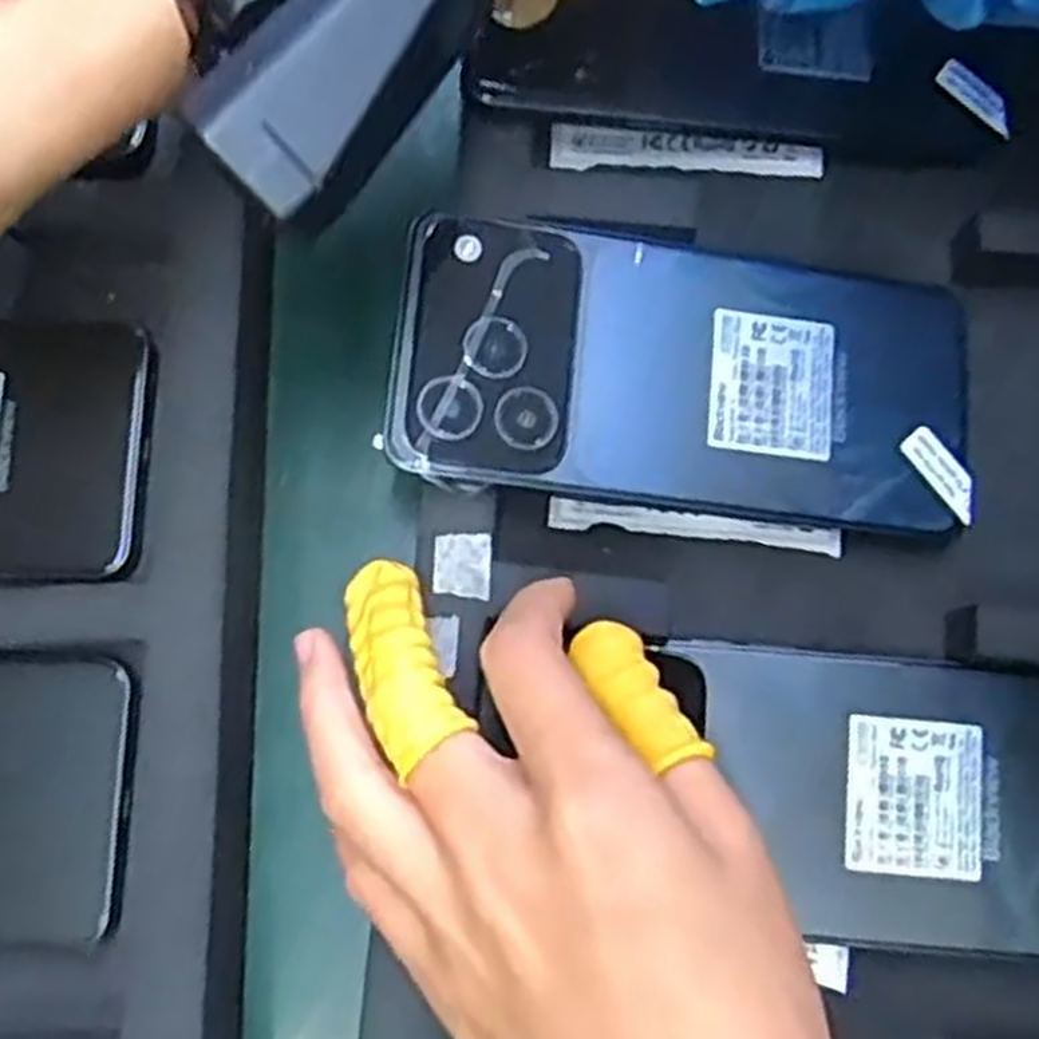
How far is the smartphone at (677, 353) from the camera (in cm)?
29.4
